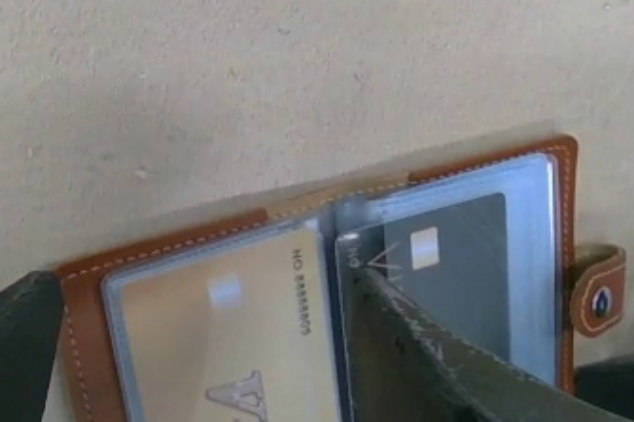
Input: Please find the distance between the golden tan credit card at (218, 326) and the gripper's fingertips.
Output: About 2 in straight-line.
